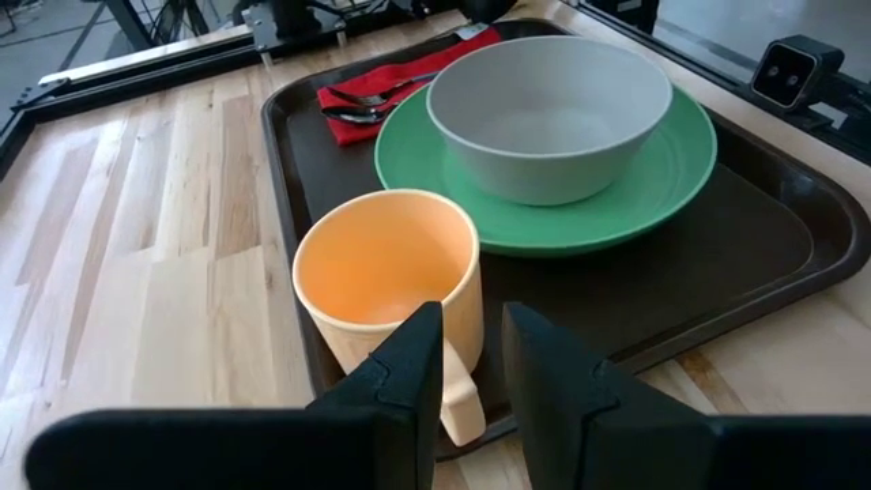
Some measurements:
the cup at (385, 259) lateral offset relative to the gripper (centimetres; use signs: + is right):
-4.1
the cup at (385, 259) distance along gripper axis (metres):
0.140
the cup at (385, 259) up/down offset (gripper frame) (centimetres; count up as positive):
-3.7
